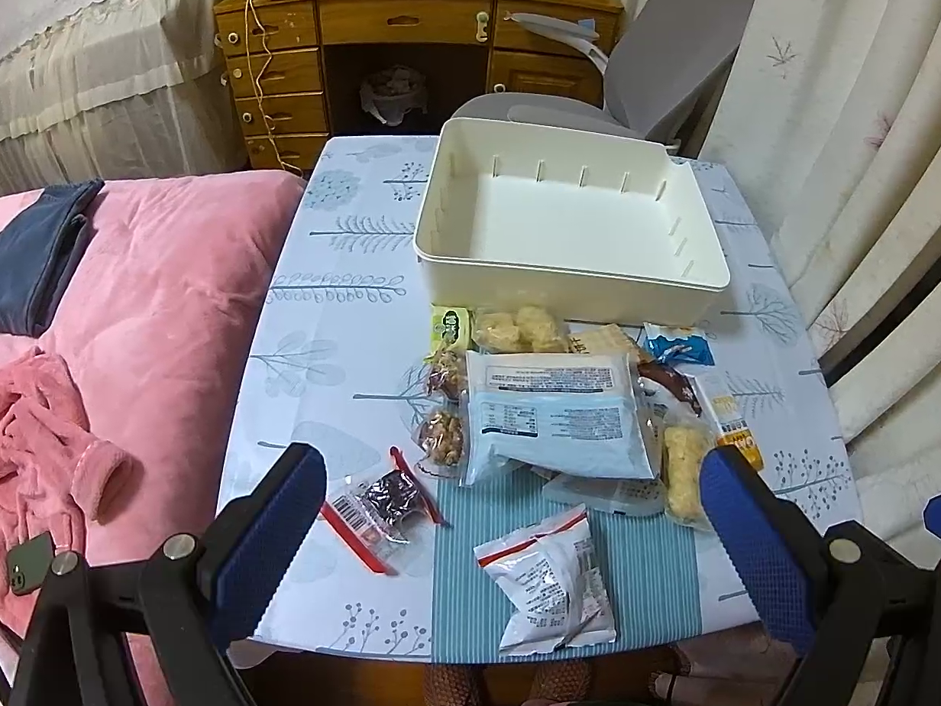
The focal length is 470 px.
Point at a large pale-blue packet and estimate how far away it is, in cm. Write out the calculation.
Pixel: (557, 424)
Edge pixels: (467, 418), (641, 416)
Size in the image = √((641 - 467)² + (418 - 416)²) = 174 px
True size ≈ 14.3 cm
Depth = focal length · true size / size in the image = 470 · 14.3 / 174 = 38.6 cm
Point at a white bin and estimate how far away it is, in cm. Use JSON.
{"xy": [572, 279], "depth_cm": 42.8}
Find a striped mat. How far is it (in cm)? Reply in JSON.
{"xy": [465, 535], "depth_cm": 37.1}
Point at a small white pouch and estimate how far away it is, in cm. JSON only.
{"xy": [553, 581], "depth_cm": 30.0}
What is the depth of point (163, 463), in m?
0.480
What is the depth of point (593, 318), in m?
0.480
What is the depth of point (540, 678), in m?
0.730
